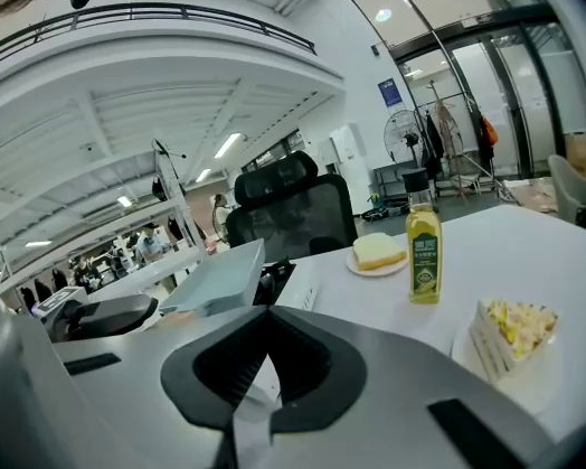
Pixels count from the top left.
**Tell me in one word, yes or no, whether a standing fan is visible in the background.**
Yes

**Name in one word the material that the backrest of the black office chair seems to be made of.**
Mesh

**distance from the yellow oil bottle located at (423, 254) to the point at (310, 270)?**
7.5 inches.

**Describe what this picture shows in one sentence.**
A wide-angle view from a gripper shows a white table with a bottle of yellow liquid and two plates of food, with a black office chair and a large indoor workspace behind it.

